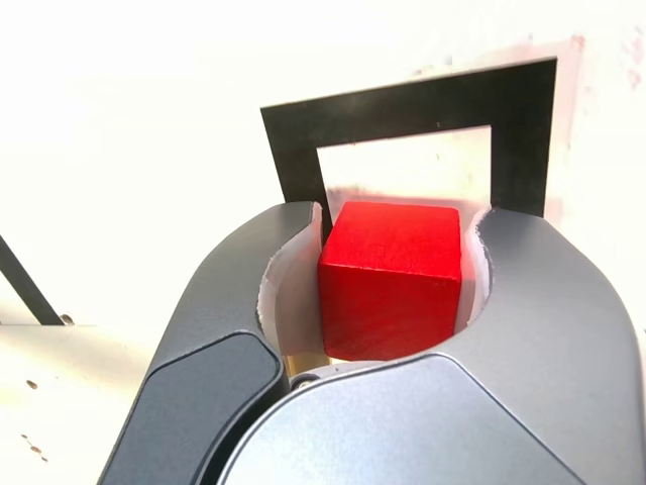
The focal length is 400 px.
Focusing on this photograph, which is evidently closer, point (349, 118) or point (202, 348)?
point (202, 348)

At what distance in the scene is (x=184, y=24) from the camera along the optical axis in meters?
0.136

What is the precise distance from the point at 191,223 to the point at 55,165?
0.070 meters

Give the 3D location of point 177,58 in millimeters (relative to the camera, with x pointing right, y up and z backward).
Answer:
(-52, 67, -143)

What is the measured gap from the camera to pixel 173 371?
0.227ft

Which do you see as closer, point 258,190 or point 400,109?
point 400,109

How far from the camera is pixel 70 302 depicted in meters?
0.235

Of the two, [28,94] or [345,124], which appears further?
[28,94]

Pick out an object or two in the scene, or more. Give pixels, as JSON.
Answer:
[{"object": "red cube", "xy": [391, 279]}]

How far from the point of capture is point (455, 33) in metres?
0.120

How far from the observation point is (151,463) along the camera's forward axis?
56mm

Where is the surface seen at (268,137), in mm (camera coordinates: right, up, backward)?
(-20, 40, -151)

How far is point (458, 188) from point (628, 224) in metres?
0.060

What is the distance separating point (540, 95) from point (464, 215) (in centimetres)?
4.7

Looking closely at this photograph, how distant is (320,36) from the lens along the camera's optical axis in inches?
5.06

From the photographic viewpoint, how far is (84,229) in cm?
20.0

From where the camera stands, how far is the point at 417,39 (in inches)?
4.84

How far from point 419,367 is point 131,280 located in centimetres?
19.1
